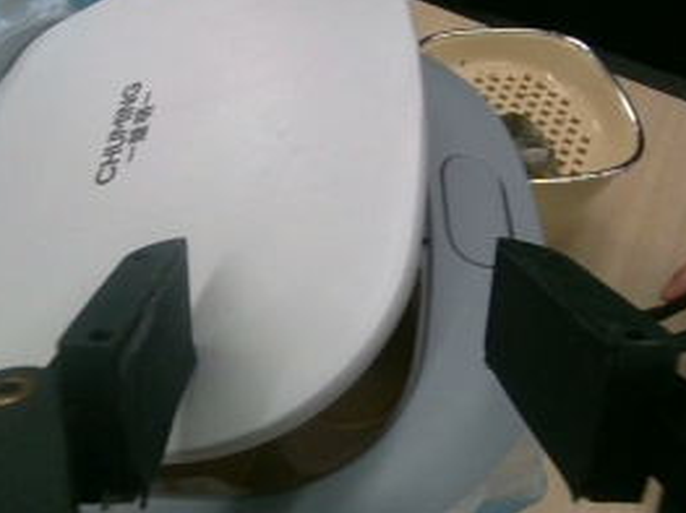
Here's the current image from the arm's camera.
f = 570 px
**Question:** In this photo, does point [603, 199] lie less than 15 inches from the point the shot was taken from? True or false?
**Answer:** false

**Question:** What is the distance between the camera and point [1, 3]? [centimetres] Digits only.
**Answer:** 20.6

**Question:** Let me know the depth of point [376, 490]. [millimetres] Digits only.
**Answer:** 134

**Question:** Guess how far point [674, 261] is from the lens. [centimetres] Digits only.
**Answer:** 48.8

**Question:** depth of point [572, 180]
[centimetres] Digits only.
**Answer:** 35.1

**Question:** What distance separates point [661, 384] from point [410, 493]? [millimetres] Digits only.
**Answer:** 80

